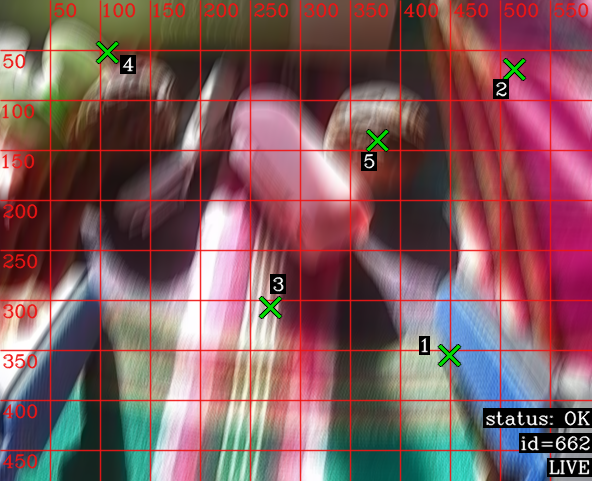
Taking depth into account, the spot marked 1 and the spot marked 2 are 13cm apart.
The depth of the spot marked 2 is 18cm.
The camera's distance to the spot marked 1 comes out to 11cm.
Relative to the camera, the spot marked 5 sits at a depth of 13cm.
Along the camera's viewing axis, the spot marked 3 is 12cm out.
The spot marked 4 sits 17cm from the camera.
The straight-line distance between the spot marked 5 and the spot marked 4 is 12cm.
